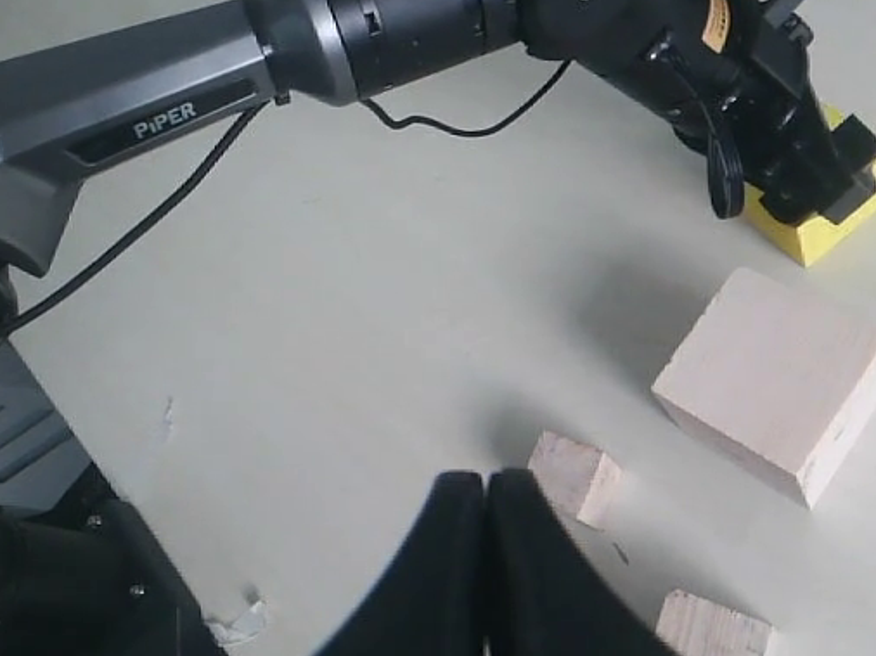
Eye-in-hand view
From the camera's view, which side of the gripper, right or left, is opposite the side the mid greyish cube at 717,643 is on?
left
To touch the mid greyish cube at 717,643 and then the smallest greyish cube at 575,475, should the gripper travel to the right or left?
left
After a vertical cut through the gripper's center, which piece, right or left, should I keep to hold on to the large pale wood cube at 771,381?
right
Right or left: which direction should I push the bright yellow cube at 826,222 to widen its gap from the photo's centre line?
right
If the smallest greyish cube at 575,475 were moved farther out on its current side of the gripper, which way would it go in the image, right or left?
right
If the centre marker had to be moved to sit on the large pale wood cube at 771,381, should the marker go right or left?
right
